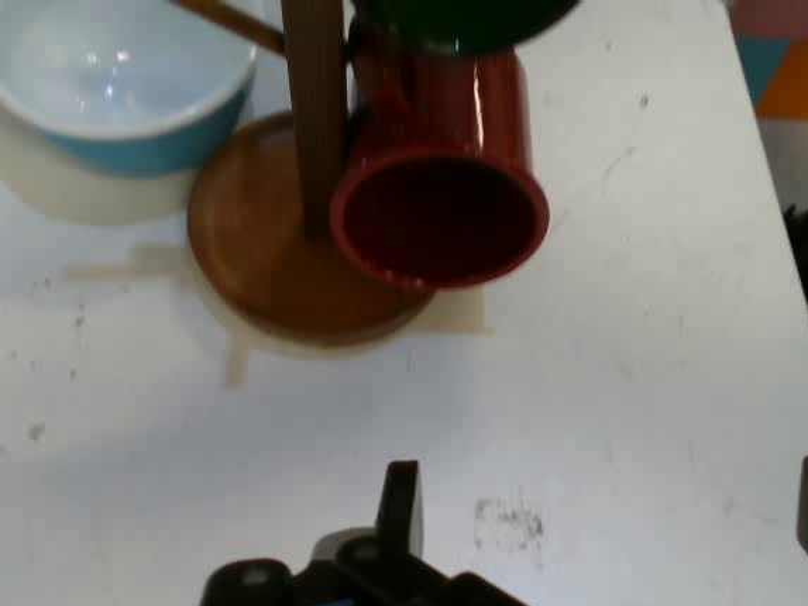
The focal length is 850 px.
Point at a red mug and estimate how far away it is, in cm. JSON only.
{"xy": [440, 205], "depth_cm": 44.3}
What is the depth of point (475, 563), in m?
0.40
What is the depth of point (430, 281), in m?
0.41
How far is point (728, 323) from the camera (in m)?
0.47
